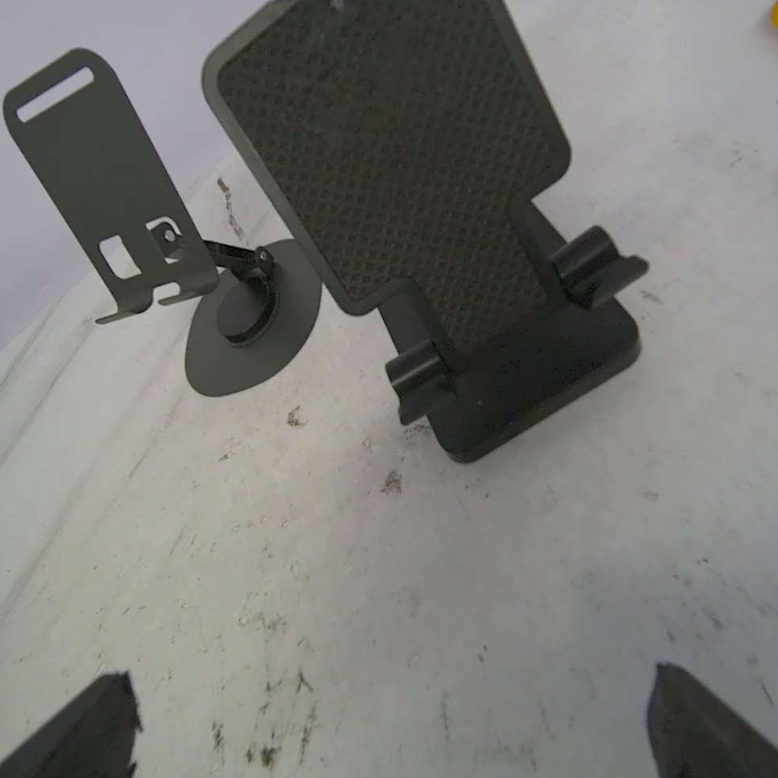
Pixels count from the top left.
Query: With 7 in more along my pointing direction, would I still be short of the black padded stand at (373, 88)?
Result: No.
Query: Need to align with the black padded stand at (373, 88): what's my horizontal and vertical correction?
Result: Move the gripper 0.0 in to the left and 3.5 in up.
